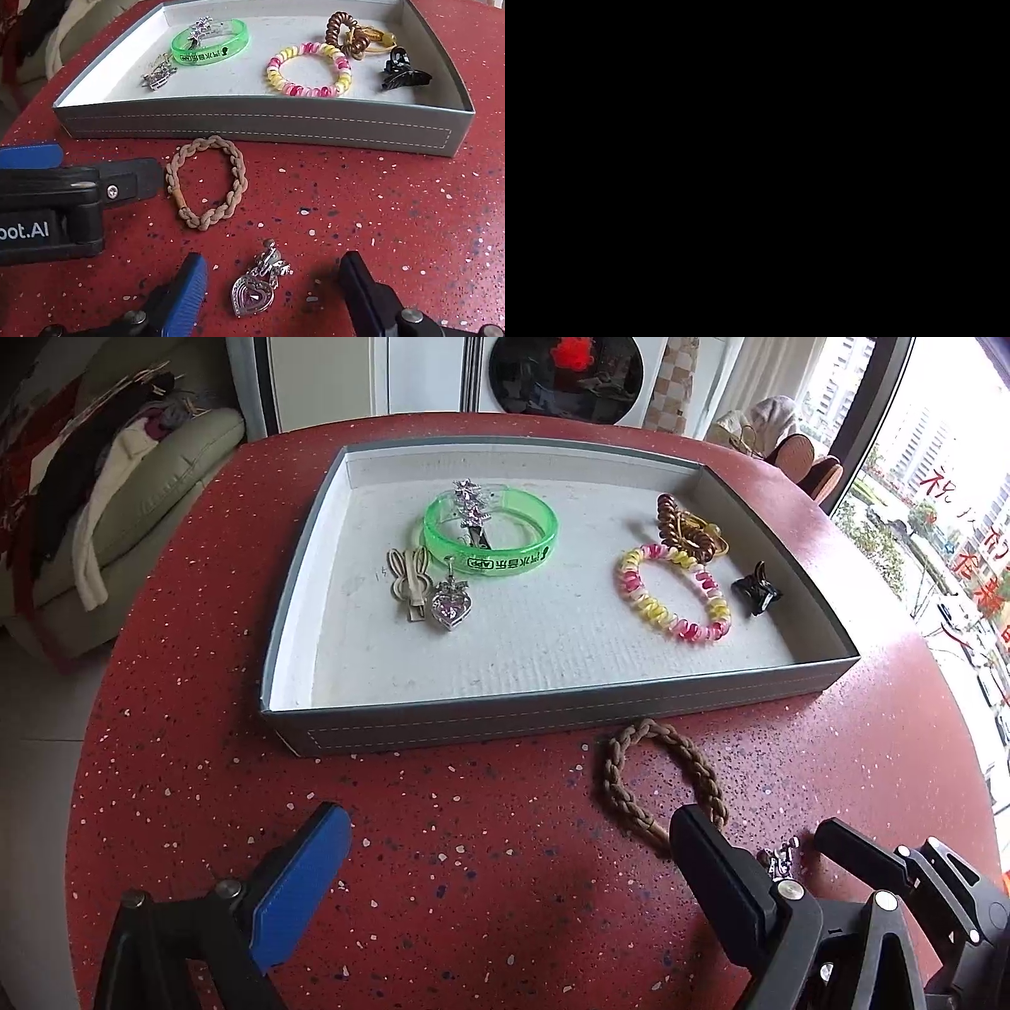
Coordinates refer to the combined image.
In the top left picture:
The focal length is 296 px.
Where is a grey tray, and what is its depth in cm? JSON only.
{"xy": [260, 131], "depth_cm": 16.8}
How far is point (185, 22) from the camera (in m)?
0.316
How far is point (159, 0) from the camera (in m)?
0.433
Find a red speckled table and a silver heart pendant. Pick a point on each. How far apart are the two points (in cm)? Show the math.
Red speckled table: pixel (495, 221), depth ≈ 12.8 cm
Silver heart pendant: pixel (255, 287), depth ≈ 12.1 cm
Difference across the image ≈ 13.3 cm
Depth difference = 12.8 − 12.1 = 0.7 cm
Total distance = √(difference across the image² + depth difference²) = √(13.3² + 0.7²) = 13.3 cm
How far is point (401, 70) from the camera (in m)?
0.184
